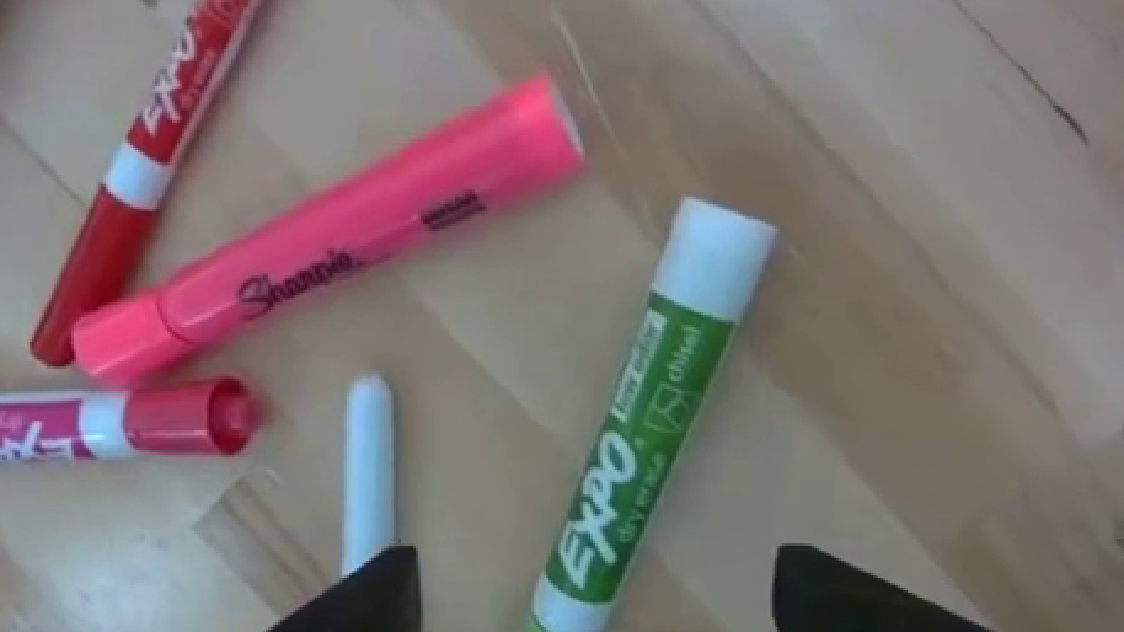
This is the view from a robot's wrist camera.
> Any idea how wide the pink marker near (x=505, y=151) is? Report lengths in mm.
about 16 mm
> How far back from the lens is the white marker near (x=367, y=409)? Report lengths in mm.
about 175 mm
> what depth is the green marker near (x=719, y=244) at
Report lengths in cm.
about 14.1 cm
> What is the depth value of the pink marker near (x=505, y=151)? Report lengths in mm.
about 144 mm
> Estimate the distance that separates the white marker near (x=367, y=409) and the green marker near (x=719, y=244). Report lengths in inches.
about 3.2 in
